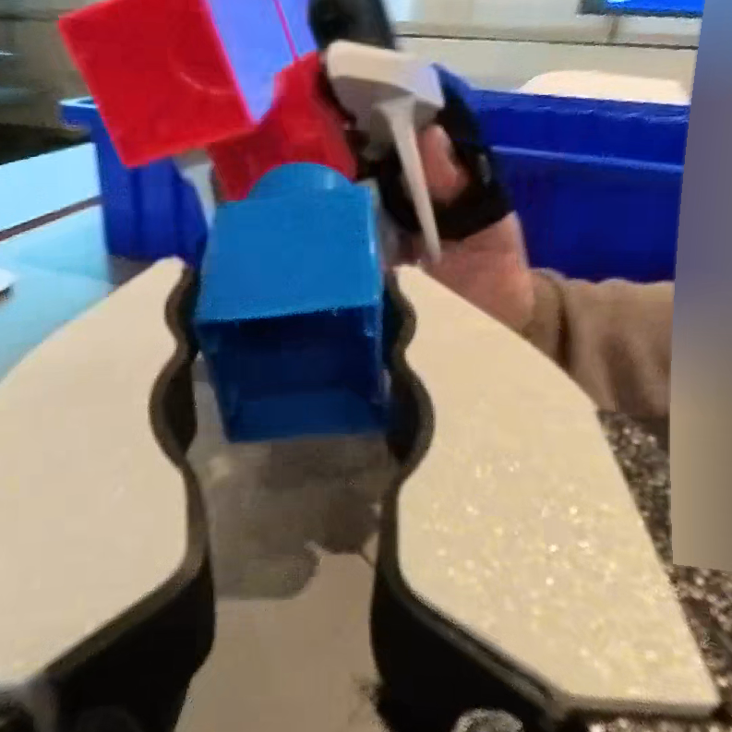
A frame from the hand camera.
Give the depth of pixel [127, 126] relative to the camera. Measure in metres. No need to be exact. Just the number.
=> 0.15
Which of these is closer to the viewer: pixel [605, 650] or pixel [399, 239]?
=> pixel [605, 650]
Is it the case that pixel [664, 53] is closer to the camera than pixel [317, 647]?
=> No
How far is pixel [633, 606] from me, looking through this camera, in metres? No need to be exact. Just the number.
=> 0.07
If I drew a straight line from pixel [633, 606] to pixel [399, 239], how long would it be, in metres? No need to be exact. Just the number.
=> 0.22
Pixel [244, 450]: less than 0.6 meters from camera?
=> Yes
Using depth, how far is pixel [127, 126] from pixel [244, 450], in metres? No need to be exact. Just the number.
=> 0.17
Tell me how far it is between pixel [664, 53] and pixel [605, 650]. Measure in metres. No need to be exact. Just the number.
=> 4.30
